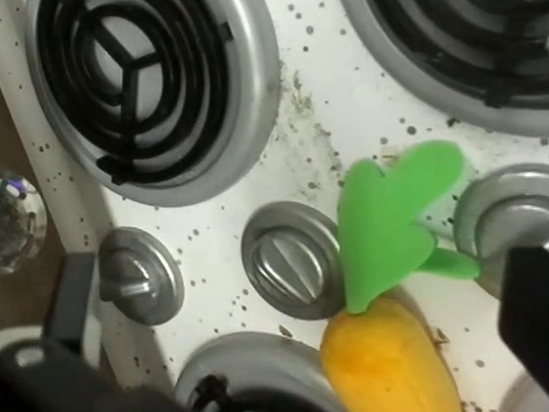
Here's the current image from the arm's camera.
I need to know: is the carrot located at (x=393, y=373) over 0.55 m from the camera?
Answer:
No
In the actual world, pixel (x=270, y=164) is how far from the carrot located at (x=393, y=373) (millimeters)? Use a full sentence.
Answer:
The distance from pixel (x=270, y=164) to the carrot located at (x=393, y=373) is 95 mm.
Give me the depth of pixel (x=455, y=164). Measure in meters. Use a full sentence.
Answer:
Pixel (x=455, y=164) lies at roughly 0.267 m from the camera.
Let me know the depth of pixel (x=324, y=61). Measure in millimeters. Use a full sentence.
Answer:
Looking through the camera, pixel (x=324, y=61) is about 283 mm away.
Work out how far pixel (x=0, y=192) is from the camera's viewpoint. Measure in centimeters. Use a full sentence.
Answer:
The depth of pixel (x=0, y=192) is 29.3 cm.
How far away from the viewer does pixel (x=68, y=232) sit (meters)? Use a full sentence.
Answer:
Relative to the camera, pixel (x=68, y=232) sits at a depth of 0.393 m.
